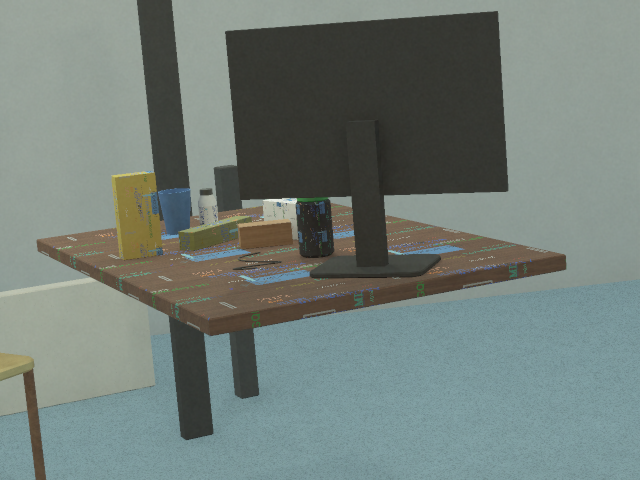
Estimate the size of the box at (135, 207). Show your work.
Actual span ~ 17.6 cm
Endpoints: (132, 173), (141, 257)
Span in the image = sqrt((141 - 132)**2 + (257 - 173)**2) = 84 px
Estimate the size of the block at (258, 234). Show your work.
Actual span ~ 10.9 cm
Endpoints: (239, 236), (291, 231)
Span in the image = sqrt((291 - 239)**2 + (236 - 231)**2) = 52 px
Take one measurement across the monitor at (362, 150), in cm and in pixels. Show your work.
Actual span ~ 51.8 cm
Endpoints: (237, 159), (505, 140)
Span in the image = sqrt((505 - 237)**2 + (159 - 140)**2) = 269 px
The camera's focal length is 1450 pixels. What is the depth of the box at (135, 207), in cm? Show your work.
Depth = focal length * actual span / span in the image = 1450 * 17.6 / 84 = 303.8 cm
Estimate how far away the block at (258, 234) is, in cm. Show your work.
Depth = focal length * actual span / span in the image = 1450 * 10.9 / 52 = 303.9 cm
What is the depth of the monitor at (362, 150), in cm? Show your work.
Depth = focal length * actual span / span in the image = 1450 * 51.8 / 269 = 279.2 cm
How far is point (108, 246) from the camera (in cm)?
320.9
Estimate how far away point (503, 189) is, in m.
2.603
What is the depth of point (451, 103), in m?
2.604
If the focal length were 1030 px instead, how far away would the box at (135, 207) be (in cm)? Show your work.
Depth = focal length * actual span / span in the image = 1030 * 17.6 / 84 = 215.8 cm
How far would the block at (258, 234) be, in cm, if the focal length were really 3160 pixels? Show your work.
Depth = focal length * actual span / span in the image = 3160 * 10.9 / 52 = 662.4 cm
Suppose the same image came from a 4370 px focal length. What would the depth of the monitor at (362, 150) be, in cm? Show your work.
Depth = focal length * actual span / span in the image = 4370 * 51.8 / 269 = 841.5 cm
